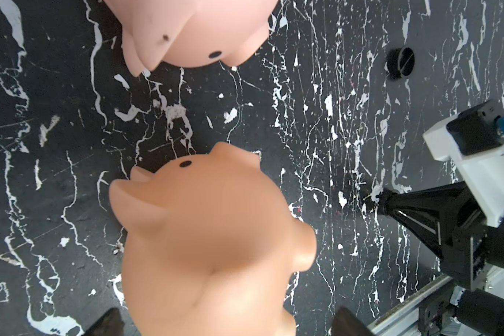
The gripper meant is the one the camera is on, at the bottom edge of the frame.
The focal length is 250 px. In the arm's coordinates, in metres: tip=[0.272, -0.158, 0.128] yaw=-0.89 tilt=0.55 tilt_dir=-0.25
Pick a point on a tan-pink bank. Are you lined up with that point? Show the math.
Tan-pink bank: at (219, 244)
Spot straight below the gripper: (214, 300)
Error right in the image: about 0.005 m
Error up in the image: about 0.022 m
Image right, in the arm's axes = (cos(yaw), sin(yaw)) = (cos(-0.89), sin(-0.89)) = (0.629, -0.777)
Image up, in the arm's axes = (-sin(yaw), cos(yaw)) = (0.777, 0.629)
Move = error right * image right + error up * image up = 0.005 * (0.629, -0.777) + 0.022 * (0.777, 0.629) = (0.020, 0.010) m
Goal = tip + move = (0.272, -0.158) + (0.020, 0.010) = (0.292, -0.148) m
Distance to move = sqrt(0.020^2 + 0.010^2) = 0.022 m
Lined up (within 0.02 m)? 0.022 >= 0.02, so no
